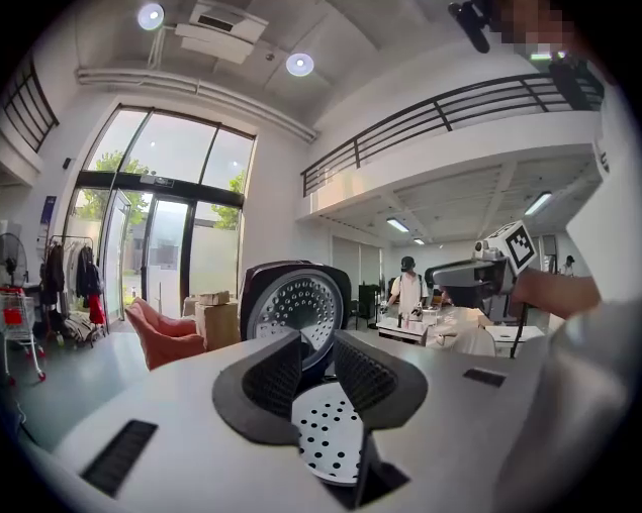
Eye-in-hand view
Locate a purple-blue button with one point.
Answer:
no purple-blue button visible
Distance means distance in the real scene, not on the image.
How far does pixel [400, 330] sit from pixel [330, 297]?
Answer:
1.83 m
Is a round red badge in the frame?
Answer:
no
I need to know: is pixel [317, 230] over 5.7 m from the camera?
Answer:
no
